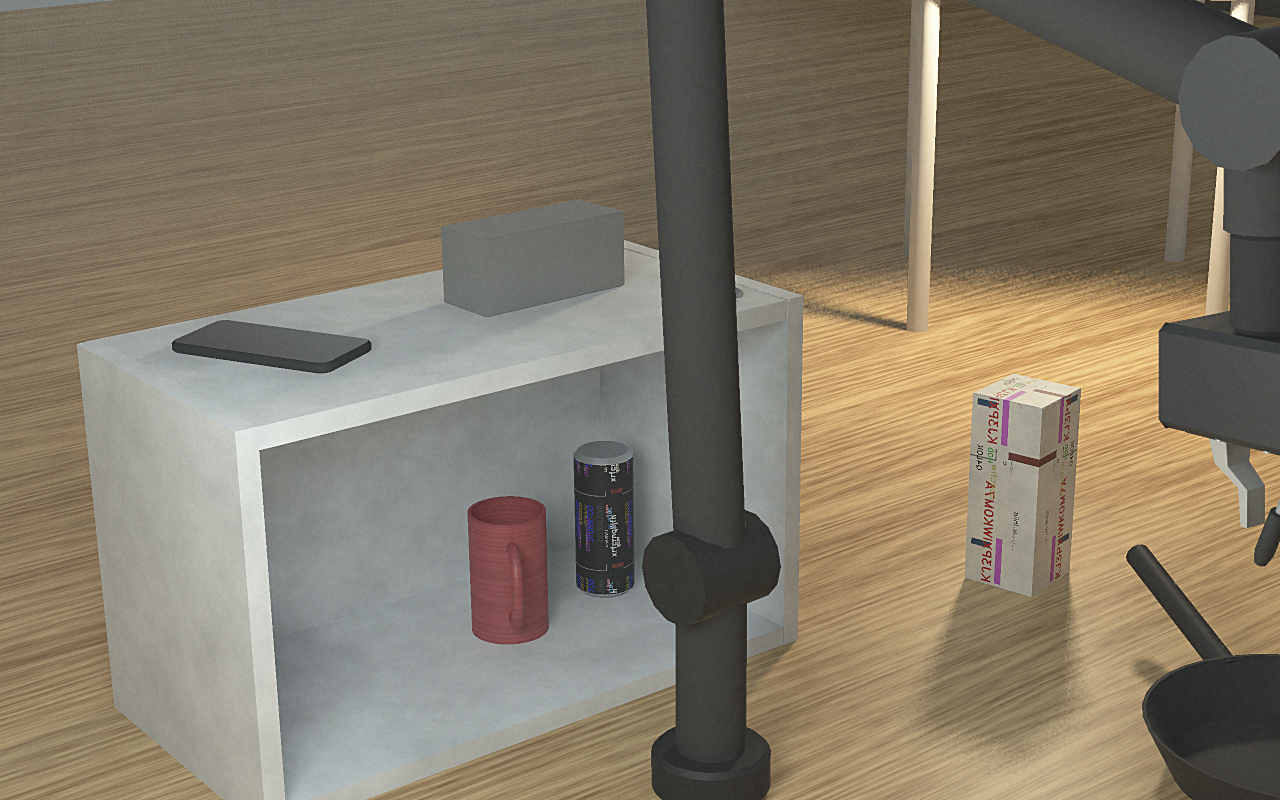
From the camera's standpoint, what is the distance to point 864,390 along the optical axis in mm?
2428

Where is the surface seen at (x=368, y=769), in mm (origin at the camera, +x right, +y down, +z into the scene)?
(-205, 279, 1539)

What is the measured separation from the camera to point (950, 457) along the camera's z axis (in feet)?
7.250

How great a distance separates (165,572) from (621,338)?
1.274 ft

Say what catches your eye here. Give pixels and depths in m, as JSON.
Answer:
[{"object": "can", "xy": [604, 518], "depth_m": 1.801}, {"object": "mug", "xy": [508, 569], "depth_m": 1.719}]

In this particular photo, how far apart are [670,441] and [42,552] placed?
32.13 inches

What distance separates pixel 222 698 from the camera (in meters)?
1.493

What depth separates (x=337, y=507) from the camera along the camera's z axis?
176.3 centimetres

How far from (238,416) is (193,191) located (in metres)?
2.141

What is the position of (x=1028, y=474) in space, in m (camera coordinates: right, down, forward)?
(0.349, 0.067, 1.830)

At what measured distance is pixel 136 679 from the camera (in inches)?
63.91

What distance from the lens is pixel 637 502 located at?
190.5 cm

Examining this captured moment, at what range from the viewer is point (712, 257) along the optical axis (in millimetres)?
1396

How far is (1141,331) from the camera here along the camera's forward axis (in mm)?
2643

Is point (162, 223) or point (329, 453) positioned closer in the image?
point (329, 453)

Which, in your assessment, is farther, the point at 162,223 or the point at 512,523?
the point at 162,223

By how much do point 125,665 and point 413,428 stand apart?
0.325 metres

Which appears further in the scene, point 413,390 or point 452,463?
point 452,463
